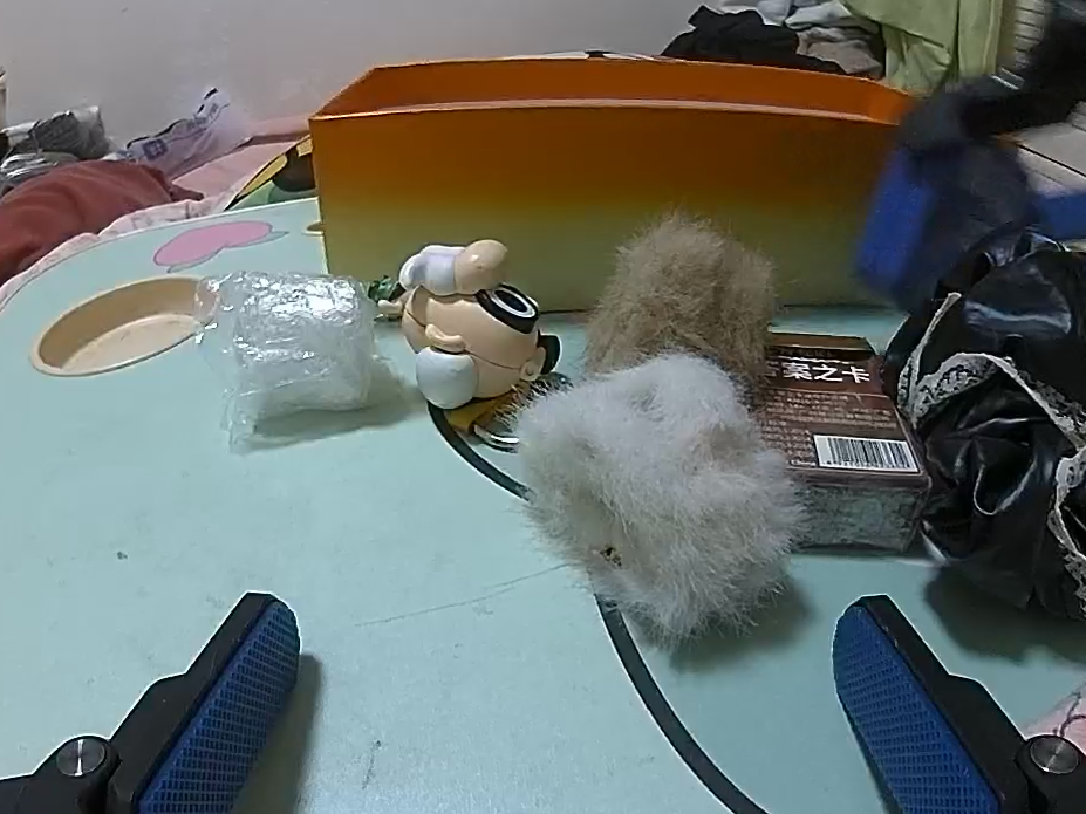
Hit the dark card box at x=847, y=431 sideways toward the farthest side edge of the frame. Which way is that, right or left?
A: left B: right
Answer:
A
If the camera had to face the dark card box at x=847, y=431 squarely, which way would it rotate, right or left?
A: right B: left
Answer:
A
